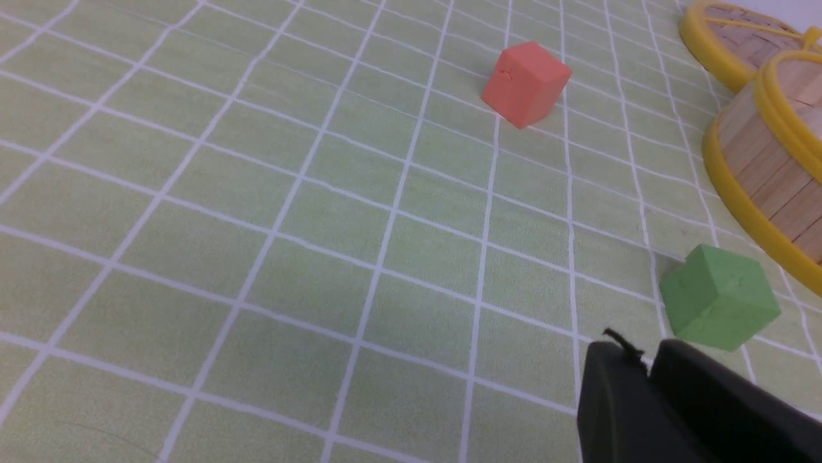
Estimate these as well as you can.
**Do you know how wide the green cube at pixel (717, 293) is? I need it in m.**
0.055

